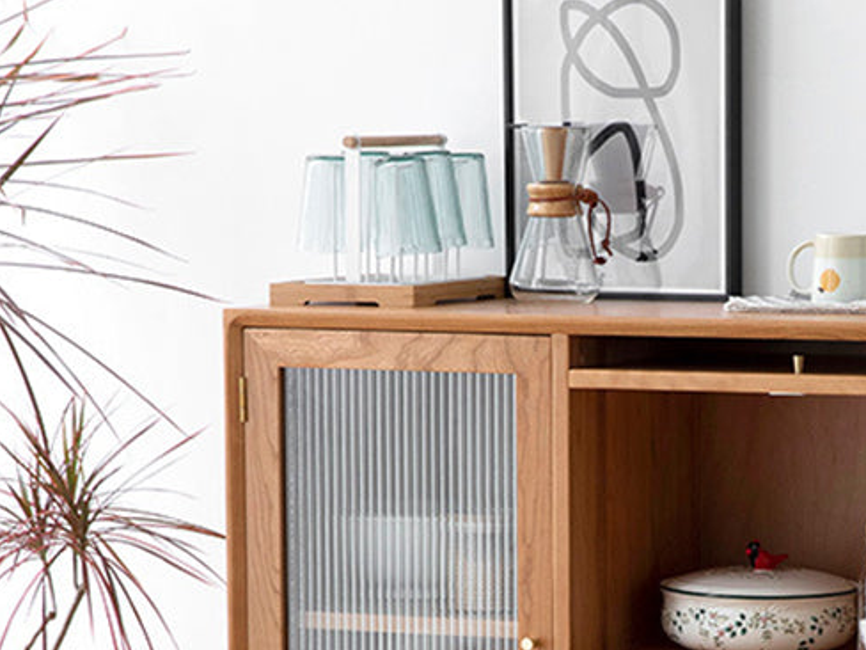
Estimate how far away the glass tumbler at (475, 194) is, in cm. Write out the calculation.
Edges: (467, 151), (479, 249)
Physical span ≈ 13.9 cm
Span in pixels = √((479 - 467)² + (249 - 151)²) = 99 px
Focal length ≈ 3990 px
Depth = focal length × physical span / span in pixels = 3990 × 13.9 / 99 = 560.2 cm
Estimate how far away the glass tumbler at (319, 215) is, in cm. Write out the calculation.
Edges: (336, 152), (335, 277)
Physical span ≈ 17.4 cm
Span in pixels = √((336 - 335)² + (277 - 152)²) = 125 px
Depth = focal length × physical span / span in pixels = 3990 × 17.4 / 125 = 555.4 cm
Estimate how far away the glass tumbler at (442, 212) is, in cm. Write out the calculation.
Edges: (432, 149), (454, 275)
Physical span ≈ 17.6 cm
Span in pixels = √((454 - 432)² + (275 - 149)²) = 128 px
Depth = focal length × physical span / span in pixels = 3990 × 17.6 / 128 = 548.6 cm
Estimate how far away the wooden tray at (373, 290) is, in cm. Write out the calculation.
Edges: (269, 297), (507, 290)
Physical span ≈ 31.9 cm
Span in pixels = √((507 - 269)² + (297 - 290)²) = 238 px
Depth = focal length × physical span / span in pixels = 3990 × 31.9 / 238 = 534.8 cm
